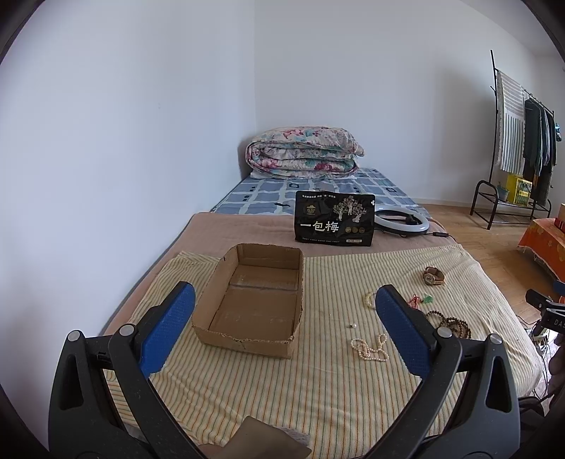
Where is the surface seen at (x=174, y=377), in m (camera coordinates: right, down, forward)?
(-0.174, 0.250, 0.254)

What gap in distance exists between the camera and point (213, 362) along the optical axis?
29.5cm

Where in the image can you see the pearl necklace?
[367, 351]

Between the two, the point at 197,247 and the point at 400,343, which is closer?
the point at 400,343

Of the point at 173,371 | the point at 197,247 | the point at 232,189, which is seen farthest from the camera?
the point at 232,189

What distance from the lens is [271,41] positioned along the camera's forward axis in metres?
1.345

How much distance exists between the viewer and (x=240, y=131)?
51.26 inches

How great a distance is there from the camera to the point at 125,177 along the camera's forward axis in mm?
423

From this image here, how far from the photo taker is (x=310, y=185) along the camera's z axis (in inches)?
49.13

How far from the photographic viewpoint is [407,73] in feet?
4.356

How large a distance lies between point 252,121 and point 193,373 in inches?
65.73

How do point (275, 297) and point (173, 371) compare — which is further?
point (275, 297)

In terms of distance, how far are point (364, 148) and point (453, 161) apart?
0.992 m

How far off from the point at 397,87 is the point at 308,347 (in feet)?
6.499

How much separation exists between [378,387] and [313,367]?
0.374 feet

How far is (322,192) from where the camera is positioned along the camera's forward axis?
61.5 cm

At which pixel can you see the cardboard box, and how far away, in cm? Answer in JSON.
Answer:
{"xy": [254, 300], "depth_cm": 42.6}

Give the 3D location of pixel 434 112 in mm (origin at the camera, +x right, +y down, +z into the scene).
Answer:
(1388, -1005, 1434)

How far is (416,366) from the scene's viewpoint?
0.198 feet
